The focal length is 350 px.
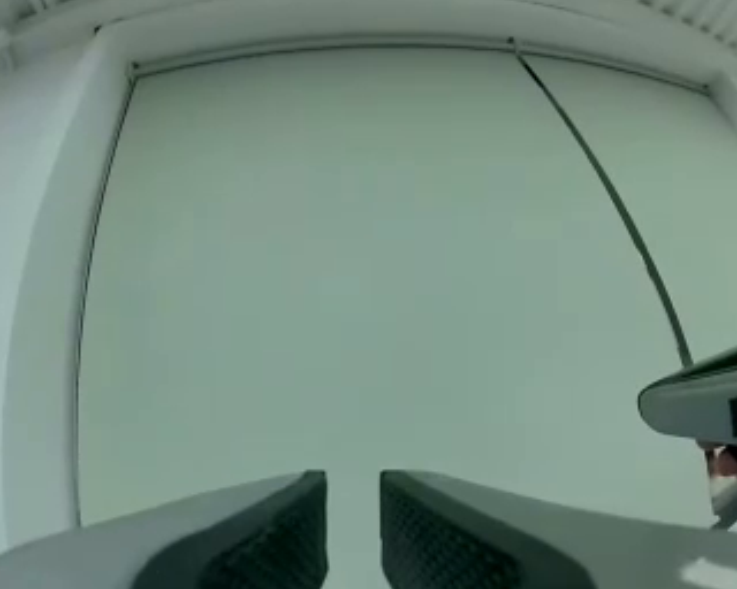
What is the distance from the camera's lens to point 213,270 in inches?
32.77

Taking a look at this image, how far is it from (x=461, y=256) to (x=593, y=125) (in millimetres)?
991

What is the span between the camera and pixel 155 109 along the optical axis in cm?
106.7

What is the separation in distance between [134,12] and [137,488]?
5.610ft

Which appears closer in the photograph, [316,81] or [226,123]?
[226,123]

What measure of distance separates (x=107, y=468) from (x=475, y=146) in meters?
1.401

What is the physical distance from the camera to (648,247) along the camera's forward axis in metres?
1.030

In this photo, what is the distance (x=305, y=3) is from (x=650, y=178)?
5.122 feet

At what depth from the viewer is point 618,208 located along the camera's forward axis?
1.079 metres

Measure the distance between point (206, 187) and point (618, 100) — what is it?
1.874 m

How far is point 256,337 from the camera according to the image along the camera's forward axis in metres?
0.776

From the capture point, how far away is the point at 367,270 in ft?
2.865

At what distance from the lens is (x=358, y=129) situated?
1.079 m

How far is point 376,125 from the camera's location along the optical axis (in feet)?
3.597

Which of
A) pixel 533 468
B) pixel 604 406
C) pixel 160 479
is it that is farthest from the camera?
pixel 604 406

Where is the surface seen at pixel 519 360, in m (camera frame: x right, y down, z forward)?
(0.375, 0.160, 0.819)

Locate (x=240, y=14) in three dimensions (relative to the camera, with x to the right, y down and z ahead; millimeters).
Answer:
(-496, -1143, 1132)

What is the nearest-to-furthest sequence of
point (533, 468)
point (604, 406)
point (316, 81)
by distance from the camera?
point (533, 468)
point (604, 406)
point (316, 81)

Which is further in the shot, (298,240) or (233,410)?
(298,240)

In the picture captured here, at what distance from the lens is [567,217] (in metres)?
1.025

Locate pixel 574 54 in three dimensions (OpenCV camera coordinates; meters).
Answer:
(1.093, -1.260, 1.484)

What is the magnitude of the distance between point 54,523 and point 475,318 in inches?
43.20
